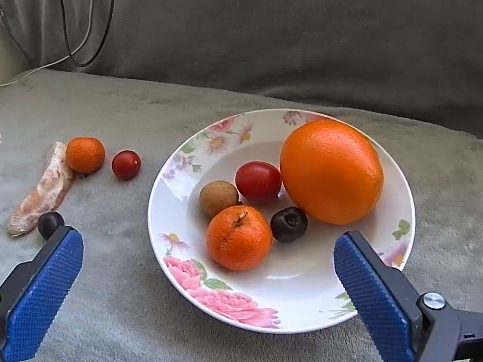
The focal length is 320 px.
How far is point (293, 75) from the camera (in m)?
0.331
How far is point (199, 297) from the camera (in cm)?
16.2
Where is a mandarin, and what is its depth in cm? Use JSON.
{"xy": [239, 237], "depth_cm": 18.2}
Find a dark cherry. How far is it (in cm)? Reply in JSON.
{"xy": [289, 224], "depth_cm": 19.5}
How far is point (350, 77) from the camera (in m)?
0.303
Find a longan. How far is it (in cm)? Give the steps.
Position in the image: (218, 197)
Edge pixels: (199, 206), (235, 186)
Size in pixels = √((235 - 199)² + (206 - 186)²) = 41 px
True size ≈ 2.8 cm
Depth = focal length × true size / size in pixels = 320 × 2.8 / 41 = 21.9 cm
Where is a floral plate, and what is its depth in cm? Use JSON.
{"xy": [309, 314], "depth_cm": 14.9}
